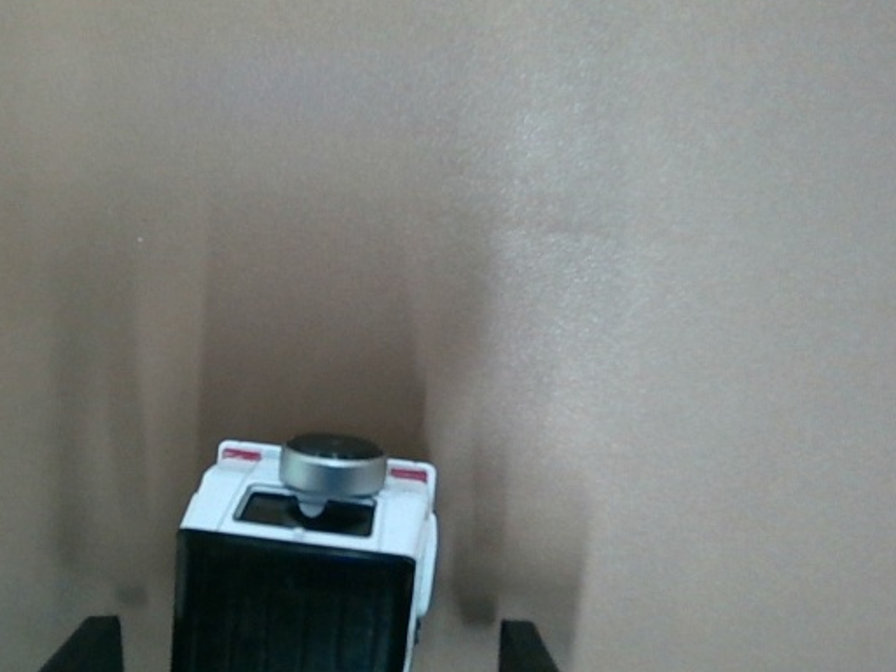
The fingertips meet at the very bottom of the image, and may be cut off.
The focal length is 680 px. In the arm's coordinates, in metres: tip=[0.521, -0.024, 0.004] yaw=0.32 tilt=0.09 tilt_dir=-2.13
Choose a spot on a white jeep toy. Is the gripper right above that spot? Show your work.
White jeep toy: at (299, 630)
Spot straight below the gripper: (318, 641)
Gap right in the picture ≈ 0.002 m
Gap up in the picture ≈ 0.026 m
Picture right, in the arm's axes = (cos(yaw), sin(yaw)) = (cos(0.32), sin(0.32)) = (0.949, 0.315)
Picture up, in the arm's axes = (-sin(yaw), cos(yaw)) = (-0.315, 0.949)
Move = gap right × picture right + gap up × picture up = 0.002 × (0.949, 0.315) + 0.026 × (-0.315, 0.949) = (-0.006, 0.025) m
New position = tip + move = (0.521, -0.024) + (-0.006, 0.025) = (0.515, 0.001) m
Length of the move = √((-0.006)² + 0.025²) = 0.026 m
Lined up (within 0.02 m)? 0.026 ≥ 0.02, so no
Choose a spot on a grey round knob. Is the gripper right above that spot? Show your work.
Grey round knob: at (332, 465)
Spot straight below the gripper: (318, 641)
Gap right in the picture ≈ 0.008 m
Gap up in the picture ≈ 0.052 m
Picture right, in the arm's axes = (cos(yaw), sin(yaw)) = (cos(0.32), sin(0.32)) = (0.949, 0.315)
Picture up, in the arm's axes = (-sin(yaw), cos(yaw)) = (-0.315, 0.949)
Move = gap right × picture right + gap up × picture up = 0.008 × (0.949, 0.315) + 0.052 × (-0.315, 0.949) = (-0.009, 0.052) m
New position = tip + move = (0.521, -0.024) + (-0.009, 0.052) = (0.512, 0.028) m
Length of the move = √((-0.009)² + 0.052²) = 0.053 m
Lined up (within 0.02 m)? 0.053 ≥ 0.02, so no
